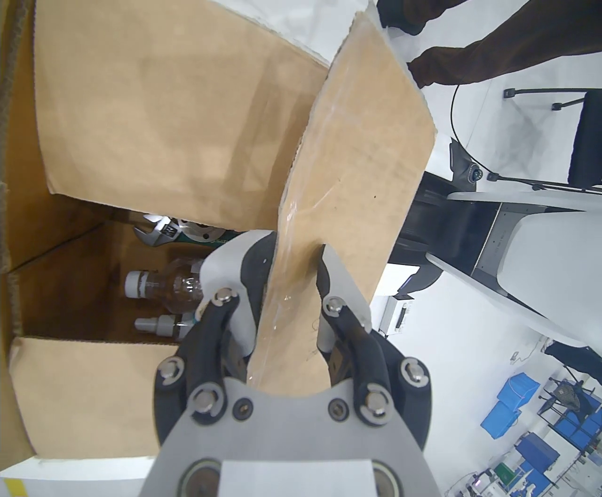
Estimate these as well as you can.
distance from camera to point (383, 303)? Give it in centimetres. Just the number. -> 135.8
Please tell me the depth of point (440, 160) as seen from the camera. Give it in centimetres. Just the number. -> 69.9
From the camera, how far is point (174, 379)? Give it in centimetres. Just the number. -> 6.8
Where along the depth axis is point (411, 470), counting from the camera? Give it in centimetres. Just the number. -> 4.8
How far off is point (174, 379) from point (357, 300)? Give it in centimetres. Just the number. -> 7.3
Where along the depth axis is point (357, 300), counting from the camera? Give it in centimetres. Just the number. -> 9.6
